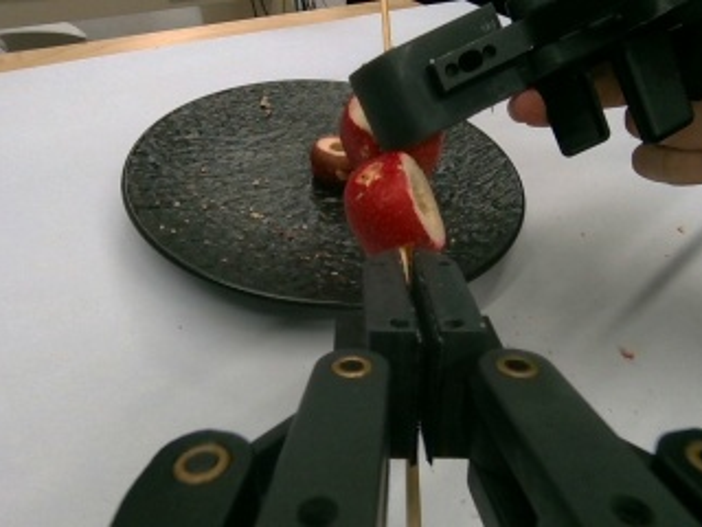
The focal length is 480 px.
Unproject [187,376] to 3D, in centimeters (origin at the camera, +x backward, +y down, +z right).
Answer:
(-18.0, 4.3, -6.2)

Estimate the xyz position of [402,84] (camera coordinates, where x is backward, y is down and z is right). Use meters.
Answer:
(-0.122, -0.046, 0.013)

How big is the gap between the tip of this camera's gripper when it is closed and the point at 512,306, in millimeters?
127

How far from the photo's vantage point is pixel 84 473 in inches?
5.98

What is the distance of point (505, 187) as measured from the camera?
0.258m

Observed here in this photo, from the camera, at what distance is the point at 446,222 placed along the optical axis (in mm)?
243

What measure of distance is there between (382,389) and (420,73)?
3.46 inches

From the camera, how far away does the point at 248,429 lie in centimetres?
16.7

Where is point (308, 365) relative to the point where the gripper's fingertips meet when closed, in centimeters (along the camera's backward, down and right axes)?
(-7.6, 3.4, -2.9)

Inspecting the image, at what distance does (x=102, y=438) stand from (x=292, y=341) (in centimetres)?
7.5

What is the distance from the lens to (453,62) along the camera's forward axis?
121 millimetres

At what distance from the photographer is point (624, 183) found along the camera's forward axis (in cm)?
31.3

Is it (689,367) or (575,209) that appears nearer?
(689,367)

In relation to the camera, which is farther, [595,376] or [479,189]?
[479,189]

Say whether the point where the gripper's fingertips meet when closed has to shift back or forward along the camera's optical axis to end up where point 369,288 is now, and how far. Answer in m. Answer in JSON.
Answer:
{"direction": "back", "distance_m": 0.021}

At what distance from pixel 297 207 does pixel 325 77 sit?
19.3cm

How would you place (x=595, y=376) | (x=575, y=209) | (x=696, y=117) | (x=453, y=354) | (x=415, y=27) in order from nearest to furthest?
(x=453, y=354) < (x=696, y=117) < (x=595, y=376) < (x=575, y=209) < (x=415, y=27)

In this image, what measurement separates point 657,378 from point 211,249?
0.198 metres

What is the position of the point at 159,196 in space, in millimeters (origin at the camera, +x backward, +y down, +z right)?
(-226, -32, -91)

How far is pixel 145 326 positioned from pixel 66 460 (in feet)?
0.187

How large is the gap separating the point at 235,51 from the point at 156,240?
0.282 m

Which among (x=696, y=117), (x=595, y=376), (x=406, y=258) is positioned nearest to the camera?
(x=406, y=258)

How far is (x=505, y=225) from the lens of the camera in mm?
233

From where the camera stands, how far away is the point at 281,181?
0.262 m

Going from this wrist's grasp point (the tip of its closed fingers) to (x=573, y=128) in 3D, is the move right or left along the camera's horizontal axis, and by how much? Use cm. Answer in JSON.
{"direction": "right", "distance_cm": 6.9}

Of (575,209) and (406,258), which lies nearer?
(406,258)

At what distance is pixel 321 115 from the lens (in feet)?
1.016
